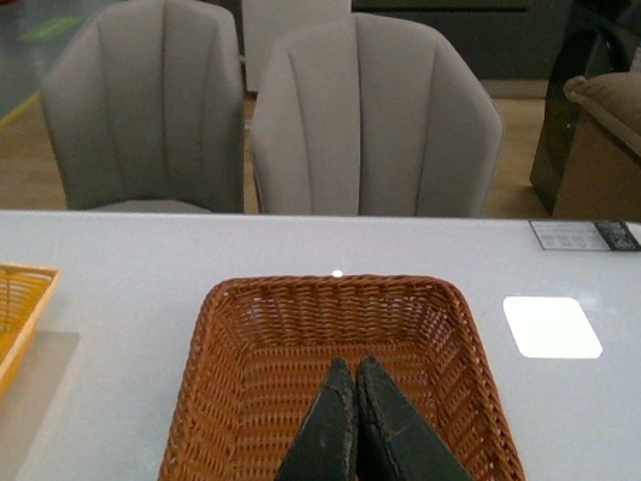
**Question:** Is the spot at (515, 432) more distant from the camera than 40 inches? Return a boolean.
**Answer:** False

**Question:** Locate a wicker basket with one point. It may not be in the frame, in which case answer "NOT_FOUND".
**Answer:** (238, 368)

